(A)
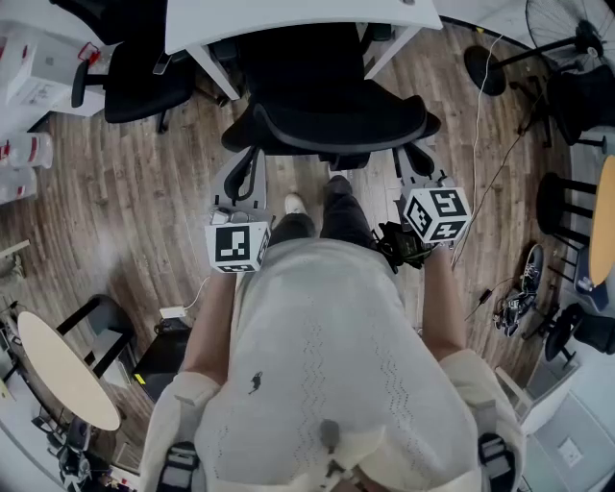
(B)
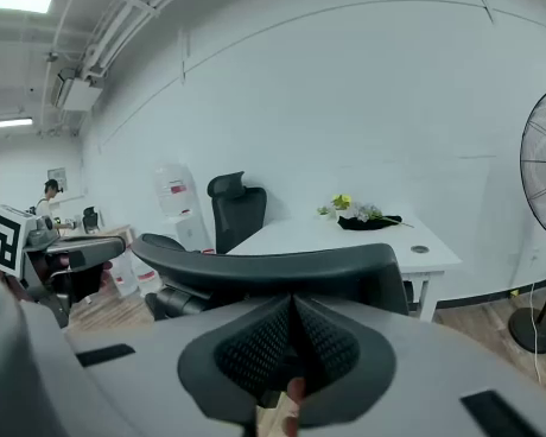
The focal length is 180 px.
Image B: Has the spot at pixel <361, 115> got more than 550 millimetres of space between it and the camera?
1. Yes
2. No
1. Yes

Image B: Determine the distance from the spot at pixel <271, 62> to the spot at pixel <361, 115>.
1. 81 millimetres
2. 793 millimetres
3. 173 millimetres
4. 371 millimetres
2. 793 millimetres

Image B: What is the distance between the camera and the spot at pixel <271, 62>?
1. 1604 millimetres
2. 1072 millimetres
2. 1072 millimetres

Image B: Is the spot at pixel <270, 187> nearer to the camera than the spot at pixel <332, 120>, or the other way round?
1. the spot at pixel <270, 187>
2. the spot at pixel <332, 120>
2. the spot at pixel <332, 120>

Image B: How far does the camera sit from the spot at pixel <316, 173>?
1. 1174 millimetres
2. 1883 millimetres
1. 1174 millimetres

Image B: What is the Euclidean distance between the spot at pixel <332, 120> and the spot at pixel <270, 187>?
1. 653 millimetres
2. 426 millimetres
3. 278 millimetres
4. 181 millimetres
1. 653 millimetres

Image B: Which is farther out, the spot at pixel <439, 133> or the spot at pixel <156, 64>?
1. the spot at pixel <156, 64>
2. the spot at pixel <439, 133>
1. the spot at pixel <156, 64>

